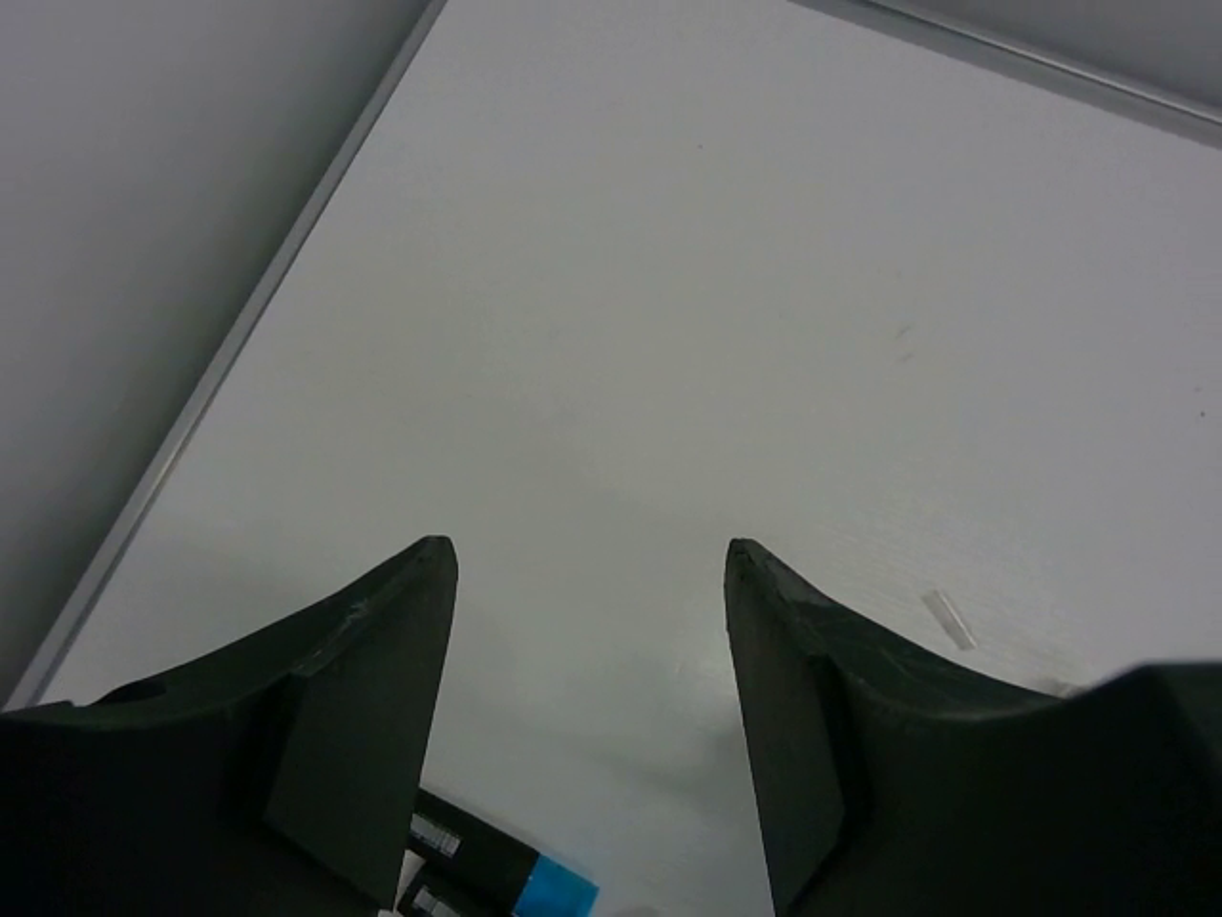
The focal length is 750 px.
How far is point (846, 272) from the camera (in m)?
0.449
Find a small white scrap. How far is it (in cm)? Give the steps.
Location: (936, 600)
Edges: (929, 592), (973, 648)
Size in pixels = sqrt((973 - 929)^2 + (648 - 592)^2) = 71 px
Physical size ≈ 3.5 cm
Distance from the camera = focal length * physical size / size in pixels = 750 * 3.5 / 71 = 37.0 cm
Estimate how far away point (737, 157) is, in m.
0.469
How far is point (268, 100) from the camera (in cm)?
48.5
